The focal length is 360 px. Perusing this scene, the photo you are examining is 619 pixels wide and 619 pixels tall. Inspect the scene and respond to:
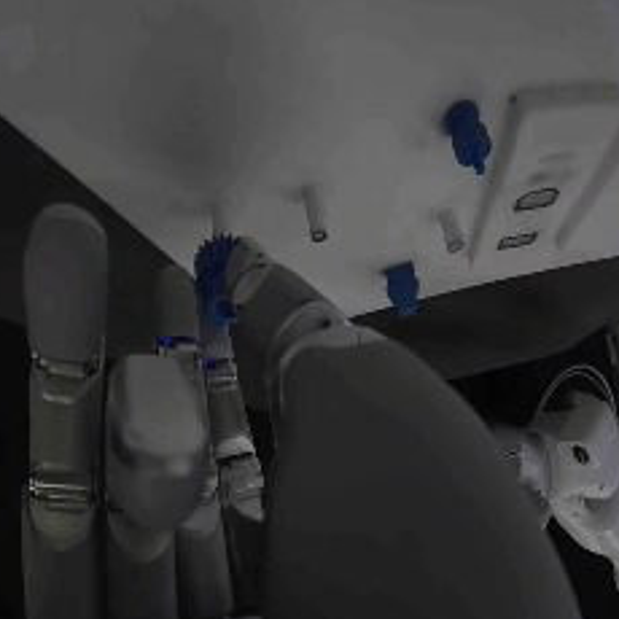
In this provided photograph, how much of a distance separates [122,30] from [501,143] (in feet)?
0.481

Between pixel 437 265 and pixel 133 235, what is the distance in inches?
7.51

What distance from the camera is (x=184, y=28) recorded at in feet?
0.291

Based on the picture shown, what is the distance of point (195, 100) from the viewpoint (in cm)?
11.0

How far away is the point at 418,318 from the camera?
0.339m

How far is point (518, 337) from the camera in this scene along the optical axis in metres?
0.465

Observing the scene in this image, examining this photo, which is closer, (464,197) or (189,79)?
(189,79)

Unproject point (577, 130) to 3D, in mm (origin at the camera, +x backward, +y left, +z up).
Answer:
(-129, -114, 67)

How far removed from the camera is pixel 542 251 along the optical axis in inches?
9.26

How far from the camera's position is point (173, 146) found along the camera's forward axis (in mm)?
123

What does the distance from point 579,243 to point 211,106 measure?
0.832 ft

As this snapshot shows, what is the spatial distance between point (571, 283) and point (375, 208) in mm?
259

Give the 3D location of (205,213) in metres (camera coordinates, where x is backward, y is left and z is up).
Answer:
(-0.160, 0.046, 0.036)

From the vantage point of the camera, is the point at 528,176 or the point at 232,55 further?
the point at 528,176

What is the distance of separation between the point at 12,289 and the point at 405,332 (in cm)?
33.9

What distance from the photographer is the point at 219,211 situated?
16.1cm

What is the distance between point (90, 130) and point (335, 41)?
0.270ft

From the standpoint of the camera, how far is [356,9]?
9.4 cm

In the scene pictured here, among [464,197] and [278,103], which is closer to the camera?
[278,103]

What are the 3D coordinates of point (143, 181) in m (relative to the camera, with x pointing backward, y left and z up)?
(-0.133, 0.064, 0.043)

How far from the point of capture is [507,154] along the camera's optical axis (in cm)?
14.4

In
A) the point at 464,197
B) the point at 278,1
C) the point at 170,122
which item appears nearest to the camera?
the point at 278,1

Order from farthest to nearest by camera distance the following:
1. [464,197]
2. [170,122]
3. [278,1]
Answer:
1. [464,197]
2. [170,122]
3. [278,1]
